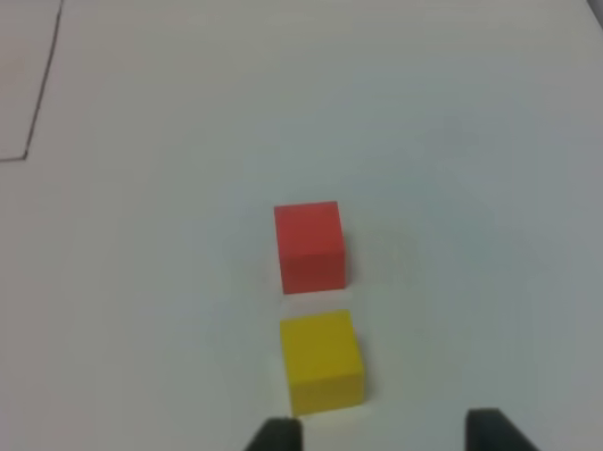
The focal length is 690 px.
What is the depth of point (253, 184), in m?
0.504
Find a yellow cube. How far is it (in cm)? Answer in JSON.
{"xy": [321, 361], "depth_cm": 36.9}
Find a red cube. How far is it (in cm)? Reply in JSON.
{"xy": [312, 245], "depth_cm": 41.6}
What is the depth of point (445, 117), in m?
0.565
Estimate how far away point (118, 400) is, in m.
0.390
